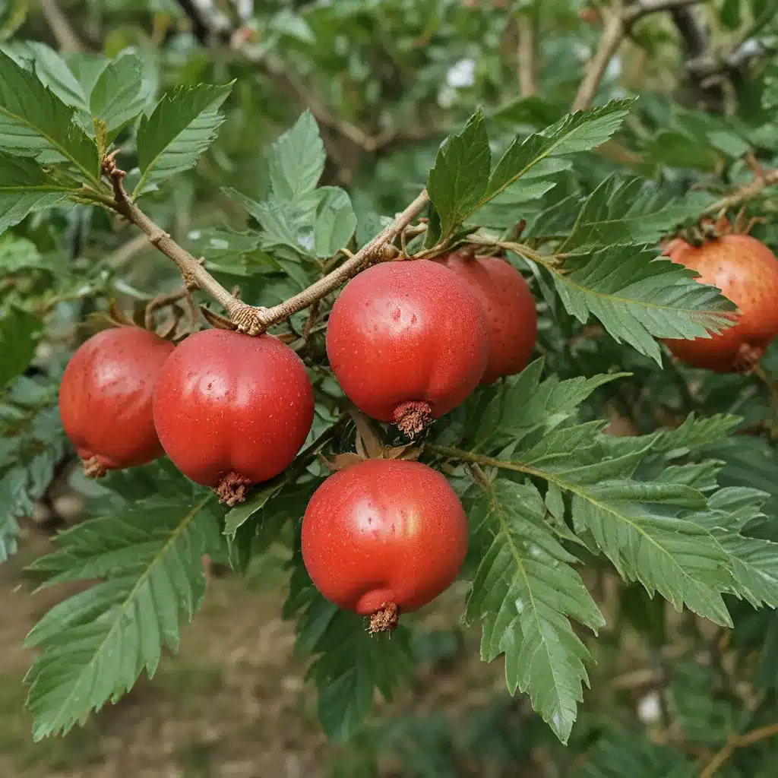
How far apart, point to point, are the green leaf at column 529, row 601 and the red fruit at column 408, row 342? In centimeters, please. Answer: roughly 5.5 cm
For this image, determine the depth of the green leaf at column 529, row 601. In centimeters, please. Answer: It's 21.0 cm away.
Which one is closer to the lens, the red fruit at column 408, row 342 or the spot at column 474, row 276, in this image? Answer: The red fruit at column 408, row 342 is the nearer one.
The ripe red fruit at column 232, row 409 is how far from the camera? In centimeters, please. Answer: Looks like 20.2 cm.
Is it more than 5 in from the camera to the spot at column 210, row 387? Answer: yes
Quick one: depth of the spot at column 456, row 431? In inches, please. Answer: The camera is 9.3 in from the spot at column 456, row 431.
